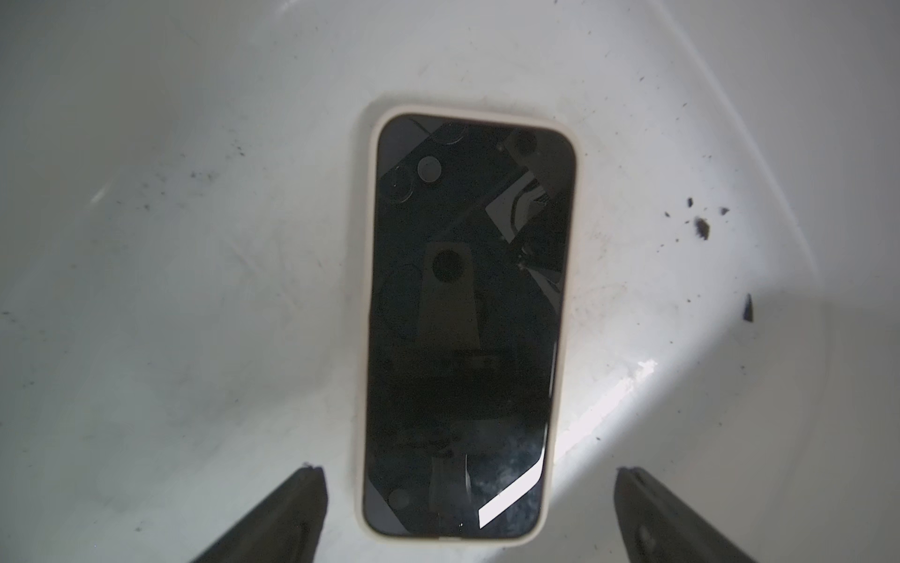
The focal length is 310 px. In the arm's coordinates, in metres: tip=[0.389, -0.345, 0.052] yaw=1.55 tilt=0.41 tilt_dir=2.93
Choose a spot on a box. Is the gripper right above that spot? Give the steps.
Box: pixel (195, 244)
Where the gripper would land: (453, 431)
Error right in the picture ≈ -0.091 m
Error up in the picture ≈ 0.065 m
Picture right, in the arm's axes = (cos(yaw), sin(yaw)) = (cos(1.55), sin(1.55)) = (0.021, 1.000)
Picture up, in the arm's axes = (-sin(yaw), cos(yaw)) = (-1.000, 0.021)
Move = error right × picture right + error up × picture up = -0.091 × (0.021, 1.000) + 0.065 × (-1.000, 0.021) = (-0.067, -0.090) m
Goal = tip + move = (0.389, -0.345) + (-0.067, -0.090) = (0.322, -0.435) m
Distance to move = √((-0.067)² + (-0.090)²) = 0.112 m
Lined up (within 0.02 m)? 0.112 ≥ 0.02, so no
